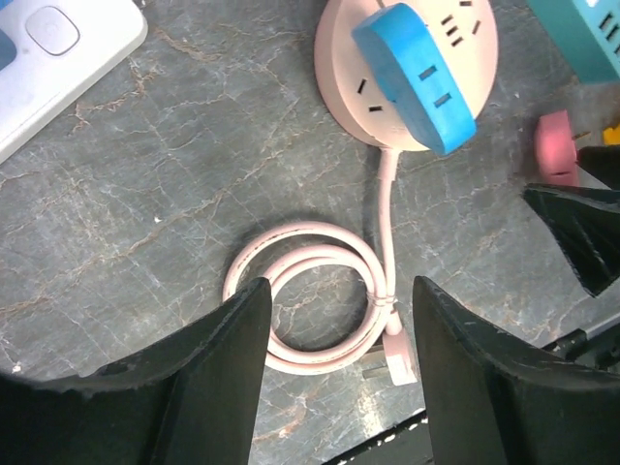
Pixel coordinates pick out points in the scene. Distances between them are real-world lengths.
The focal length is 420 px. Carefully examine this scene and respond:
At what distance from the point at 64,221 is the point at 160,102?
76mm

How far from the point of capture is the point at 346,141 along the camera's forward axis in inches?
9.76

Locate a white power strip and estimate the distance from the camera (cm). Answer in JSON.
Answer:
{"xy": [15, 87], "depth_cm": 17.2}

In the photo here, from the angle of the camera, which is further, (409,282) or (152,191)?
(409,282)

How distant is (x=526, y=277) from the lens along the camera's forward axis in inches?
12.60

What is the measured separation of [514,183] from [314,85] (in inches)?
6.44

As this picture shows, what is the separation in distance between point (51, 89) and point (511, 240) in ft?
0.964

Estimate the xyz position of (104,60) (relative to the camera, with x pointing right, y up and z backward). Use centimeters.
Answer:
(-8.4, 7.1, -17.9)

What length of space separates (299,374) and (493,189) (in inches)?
7.25

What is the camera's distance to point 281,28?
0.725 ft

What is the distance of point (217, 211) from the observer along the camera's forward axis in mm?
237

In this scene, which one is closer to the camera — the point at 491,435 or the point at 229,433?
the point at 491,435

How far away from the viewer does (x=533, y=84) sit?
27.5 cm

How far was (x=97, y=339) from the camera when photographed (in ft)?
0.780

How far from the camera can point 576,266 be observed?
0.788ft

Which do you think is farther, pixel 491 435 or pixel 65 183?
pixel 65 183

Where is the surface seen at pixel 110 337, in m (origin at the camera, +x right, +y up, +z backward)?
(-0.109, -0.058, -0.239)

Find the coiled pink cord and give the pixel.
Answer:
(306, 228)

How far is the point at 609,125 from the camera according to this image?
305mm
